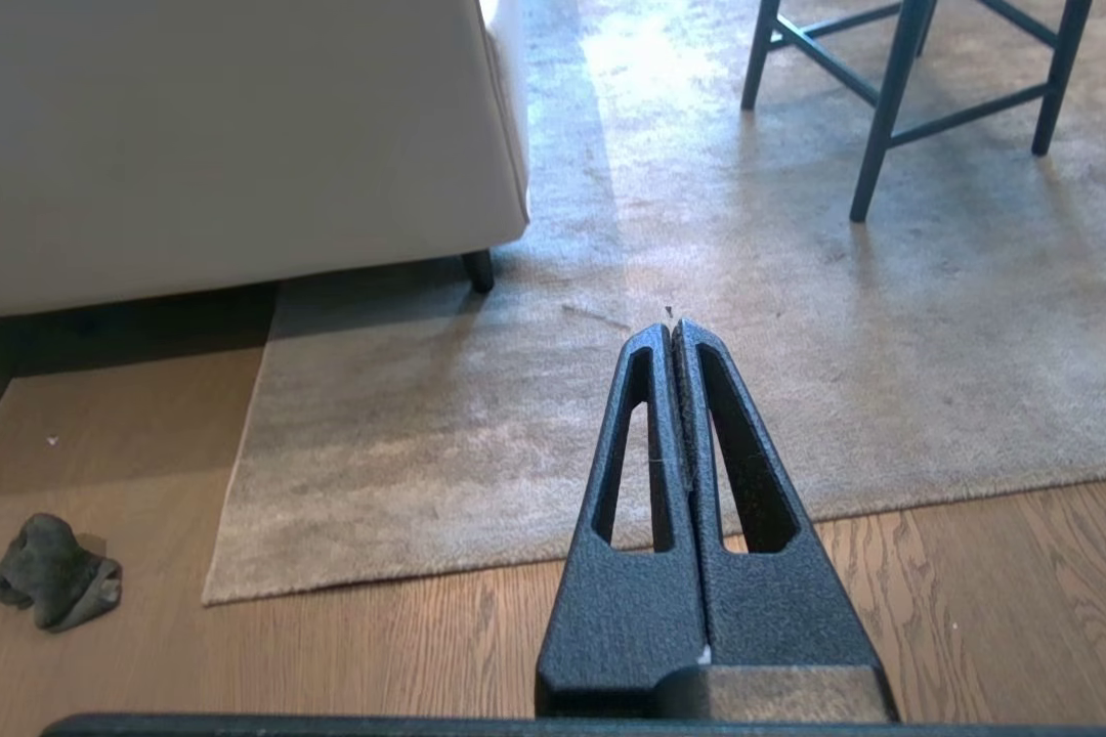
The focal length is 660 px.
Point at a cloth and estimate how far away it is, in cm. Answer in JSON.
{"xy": [54, 571], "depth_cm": 76.0}
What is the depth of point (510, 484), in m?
0.835
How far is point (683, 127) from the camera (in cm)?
125.2
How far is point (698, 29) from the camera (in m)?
1.459
